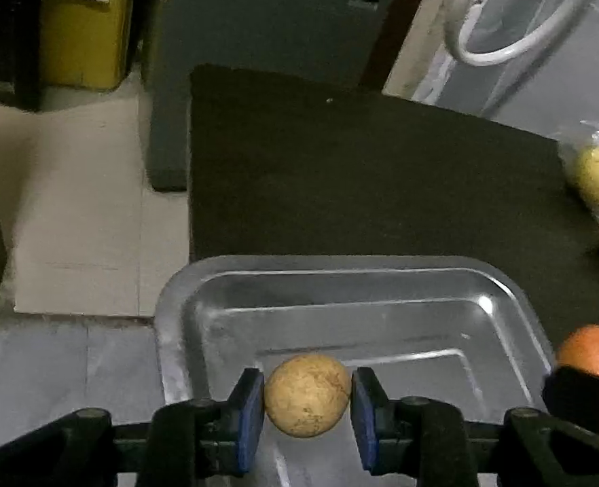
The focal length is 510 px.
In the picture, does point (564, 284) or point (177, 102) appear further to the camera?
point (177, 102)

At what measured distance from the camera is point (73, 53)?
1.378 metres

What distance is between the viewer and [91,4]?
1.258m

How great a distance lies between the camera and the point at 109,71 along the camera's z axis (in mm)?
1457

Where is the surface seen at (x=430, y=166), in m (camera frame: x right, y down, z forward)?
(0.098, -0.058, 0.367)

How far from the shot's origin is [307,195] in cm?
30.4

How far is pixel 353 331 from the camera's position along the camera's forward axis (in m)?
0.245

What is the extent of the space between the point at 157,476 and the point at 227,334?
14.9 centimetres

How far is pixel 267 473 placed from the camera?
18.6cm

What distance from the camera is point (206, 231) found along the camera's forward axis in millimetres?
262

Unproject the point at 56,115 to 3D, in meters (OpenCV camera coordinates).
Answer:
(-0.749, -0.397, 1.392)

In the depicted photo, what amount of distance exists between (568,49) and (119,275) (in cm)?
99.7

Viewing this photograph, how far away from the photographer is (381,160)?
352 mm

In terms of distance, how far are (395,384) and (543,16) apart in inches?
24.07

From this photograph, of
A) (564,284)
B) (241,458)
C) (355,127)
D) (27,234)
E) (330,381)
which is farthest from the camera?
(27,234)

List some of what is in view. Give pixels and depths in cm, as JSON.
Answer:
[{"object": "small round brown fruit", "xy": [307, 395], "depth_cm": 13.8}, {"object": "metal tray", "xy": [500, 295], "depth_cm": 27.8}]

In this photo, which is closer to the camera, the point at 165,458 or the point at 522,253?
the point at 165,458

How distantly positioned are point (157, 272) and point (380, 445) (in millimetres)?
1096
